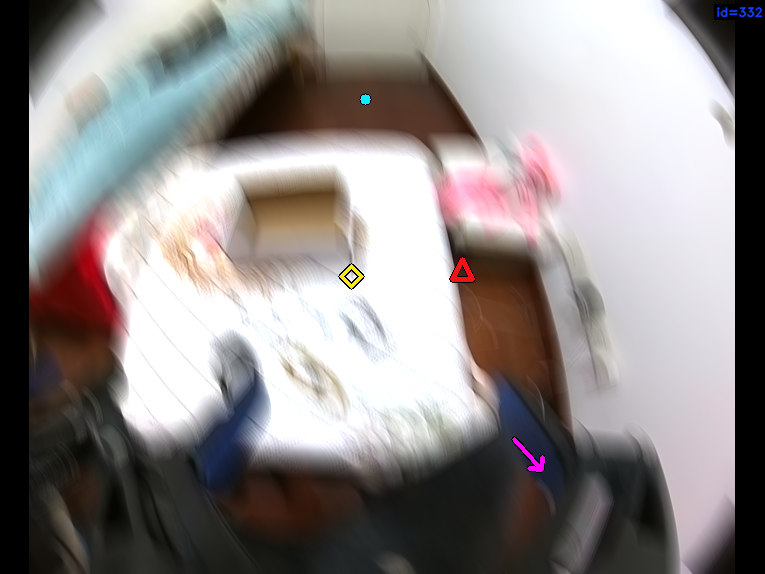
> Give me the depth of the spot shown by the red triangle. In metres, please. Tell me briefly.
0.892 meters, roughly.
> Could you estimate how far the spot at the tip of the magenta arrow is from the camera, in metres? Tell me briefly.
About 0.063 meters.
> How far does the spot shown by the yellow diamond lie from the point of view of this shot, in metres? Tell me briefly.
0.378 meters, roughly.
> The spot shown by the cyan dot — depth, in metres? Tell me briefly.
I'd estimate 1.329 meters.
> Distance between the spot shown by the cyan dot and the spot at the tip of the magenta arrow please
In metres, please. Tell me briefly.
roughly 1.806 meters
